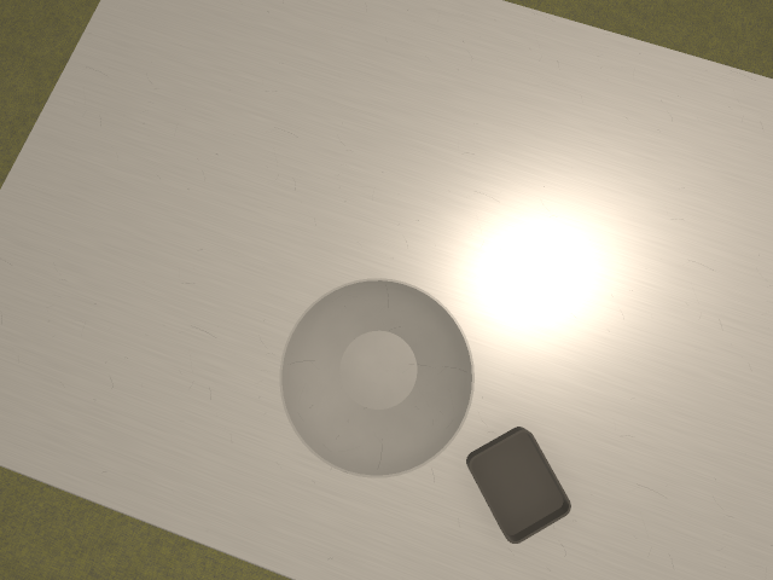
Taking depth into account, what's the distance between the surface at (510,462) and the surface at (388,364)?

12 cm

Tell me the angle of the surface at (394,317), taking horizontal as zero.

45°

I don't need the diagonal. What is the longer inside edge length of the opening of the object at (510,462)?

6 cm

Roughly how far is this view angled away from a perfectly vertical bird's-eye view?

9°

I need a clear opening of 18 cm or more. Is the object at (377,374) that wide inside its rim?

no

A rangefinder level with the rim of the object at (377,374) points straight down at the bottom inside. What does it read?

4 cm

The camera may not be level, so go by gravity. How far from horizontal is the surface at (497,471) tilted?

0°

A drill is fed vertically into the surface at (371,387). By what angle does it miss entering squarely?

0°

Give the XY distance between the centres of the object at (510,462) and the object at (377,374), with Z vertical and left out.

13 cm

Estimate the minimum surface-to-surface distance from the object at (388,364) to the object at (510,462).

4 cm

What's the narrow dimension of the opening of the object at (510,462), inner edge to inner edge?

5 cm

